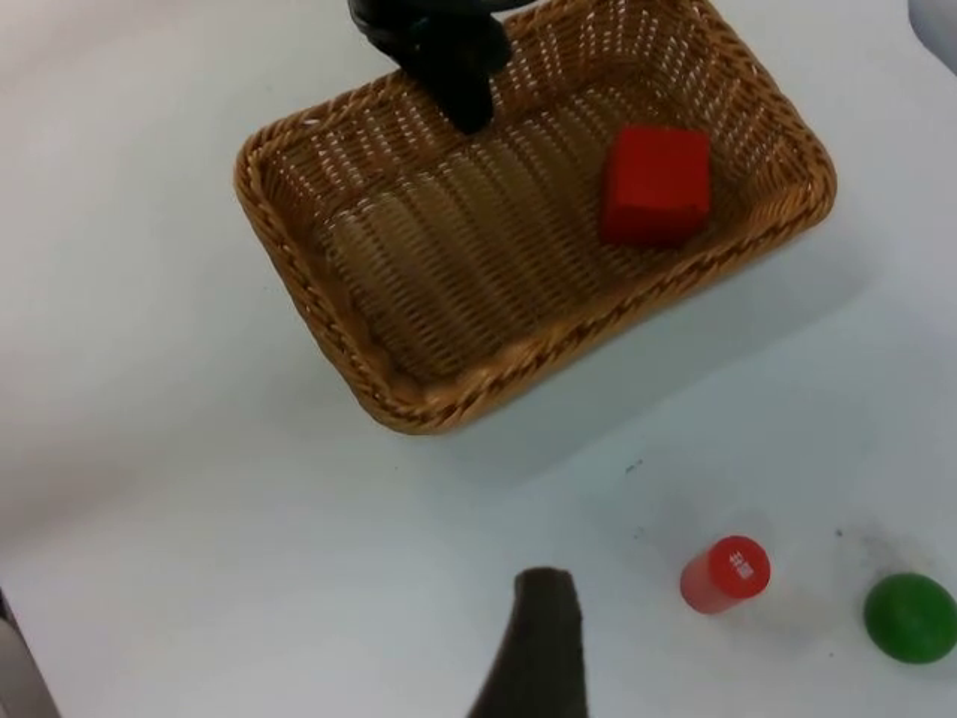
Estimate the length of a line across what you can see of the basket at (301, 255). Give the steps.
Actual size ≈ 29.8 cm
Edges: (300, 312), (758, 61)
Apparent size = √((758 - 300)² + (312 - 61)²) = 522 px
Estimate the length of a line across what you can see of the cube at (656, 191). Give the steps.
Actual size ≈ 6.5 cm
Edges: (654, 245), (660, 127)
Apparent size = √((660 - 654)² + (245 - 127)²) = 118 px
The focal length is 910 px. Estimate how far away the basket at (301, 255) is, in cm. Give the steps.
Depth = focal length · actual size / apparent size = 910 · 29.8 / 522 = 52.0 cm
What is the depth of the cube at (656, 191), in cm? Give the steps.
Depth = focal length · actual size / apparent size = 910 · 6.5 / 118 = 50.1 cm
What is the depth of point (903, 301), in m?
0.55
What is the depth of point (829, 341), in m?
0.54
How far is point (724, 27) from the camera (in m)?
0.54
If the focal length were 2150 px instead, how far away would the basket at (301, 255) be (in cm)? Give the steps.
Depth = focal length · actual size / apparent size = 2150 · 29.8 / 522 = 122.7 cm
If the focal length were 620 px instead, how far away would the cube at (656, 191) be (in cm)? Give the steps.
Depth = focal length · actual size / apparent size = 620 · 6.5 / 118 = 34.2 cm
